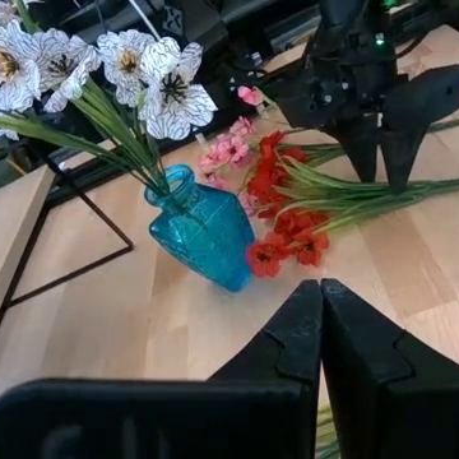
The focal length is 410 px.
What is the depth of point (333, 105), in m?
0.333
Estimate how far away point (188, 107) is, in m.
0.266
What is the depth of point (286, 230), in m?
0.394
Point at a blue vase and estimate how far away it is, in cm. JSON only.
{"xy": [202, 230], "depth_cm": 35.1}
